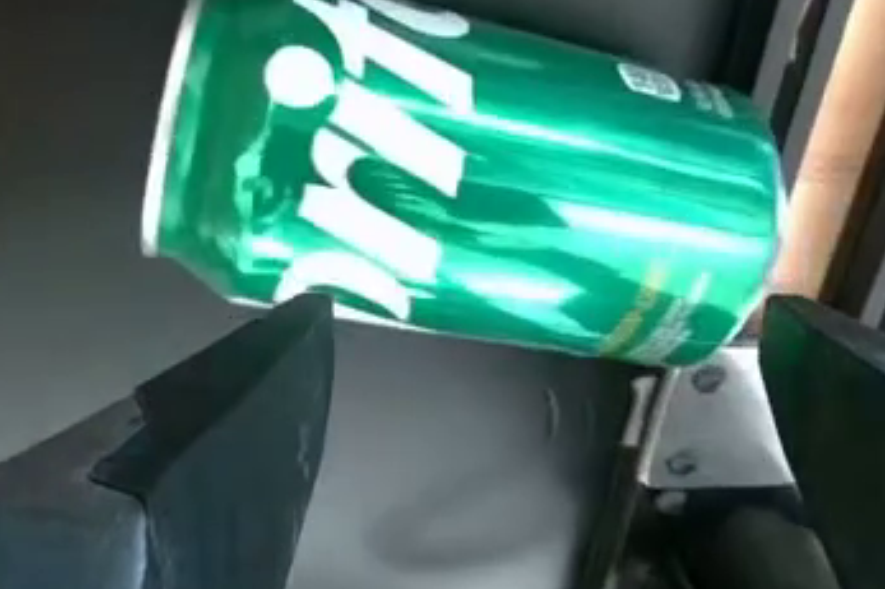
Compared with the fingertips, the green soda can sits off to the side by 2.0 cm left.
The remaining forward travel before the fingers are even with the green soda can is 4.9 cm.
